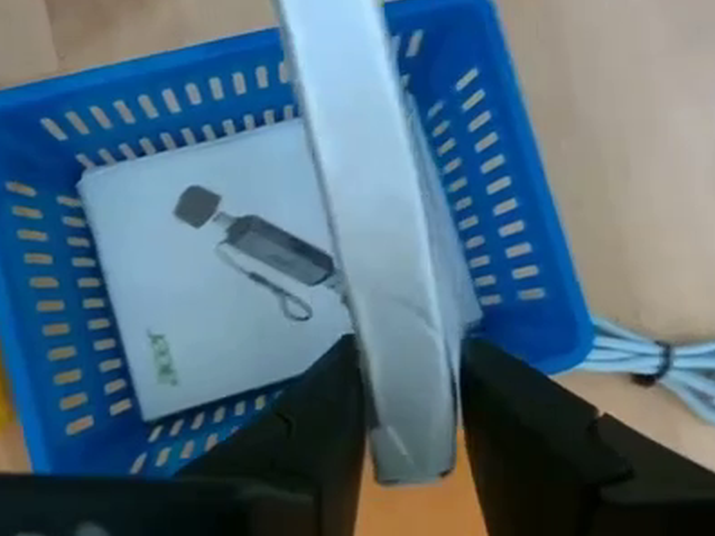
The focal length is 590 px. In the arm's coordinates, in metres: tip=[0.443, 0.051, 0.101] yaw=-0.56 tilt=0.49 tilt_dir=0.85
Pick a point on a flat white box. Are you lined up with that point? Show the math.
Flat white box: pixel (369, 206)
Spot straight below the gripper: (400, 368)
Error right in the picture: about -0.009 m
Error up in the picture: about 0.024 m
Picture right, in the arm's axes = (cos(yaw), sin(yaw)) = (cos(-0.56), sin(-0.56)) = (0.847, -0.531)
Picture up, in the arm's axes = (-sin(yaw), cos(yaw)) = (0.531, 0.847)
Move = error right * picture right + error up * picture up = -0.009 * (0.847, -0.531) + 0.024 * (0.531, 0.847) = (0.005, 0.025) m
New position = tip + move = (0.443, 0.051) + (0.005, 0.025) = (0.448, 0.076) m
Distance to move = sqrt(0.005^2 + 0.025^2) = 0.025 m
Lined up (within 0.02 m)? 0.025 >= 0.02, so no
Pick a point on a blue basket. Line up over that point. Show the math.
Blue basket: pixel (0, 136)
Spot straight below the gripper: (400, 368)
Error right in the picture: about -0.101 m
Error up in the picture: about 0.062 m
Picture right, in the arm's axes = (cos(yaw), sin(yaw)) = (cos(-0.56), sin(-0.56)) = (0.847, -0.531)
Picture up, in the arm's axes = (-sin(yaw), cos(yaw)) = (0.531, 0.847)
Move = error right * picture right + error up * picture up = -0.101 * (0.847, -0.531) + 0.062 * (0.531, 0.847) = (-0.053, 0.106) m
New position = tip + move = (0.443, 0.051) + (-0.053, 0.106) = (0.390, 0.157) m
Distance to move = sqrt((-0.053)^2 + 0.106^2) = 0.119 m
Already lined up (within 0.02 m)? 0.119 >= 0.02, so no
